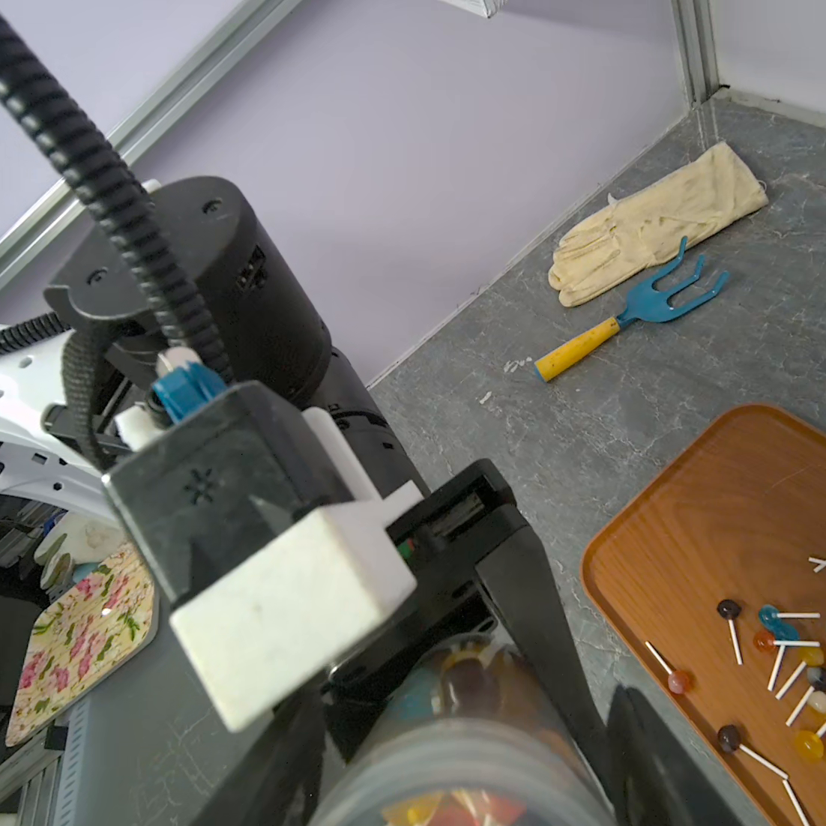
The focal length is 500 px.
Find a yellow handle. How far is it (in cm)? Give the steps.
Position in the image: (552, 366)
Endpoints: (539, 373), (617, 322)
Size in pixels = √((617 - 539)² + (373 - 322)²) = 93 px
Physical size ≈ 9.9 cm
Depth = focal length × physical size / size in pixels = 500 × 9.9 / 93 = 53.2 cm
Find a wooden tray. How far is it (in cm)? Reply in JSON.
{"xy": [762, 497], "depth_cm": 40.9}
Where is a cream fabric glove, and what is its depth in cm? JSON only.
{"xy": [622, 240], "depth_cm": 61.8}
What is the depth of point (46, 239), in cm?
53.7
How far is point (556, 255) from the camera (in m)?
0.664
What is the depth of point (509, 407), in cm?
59.5
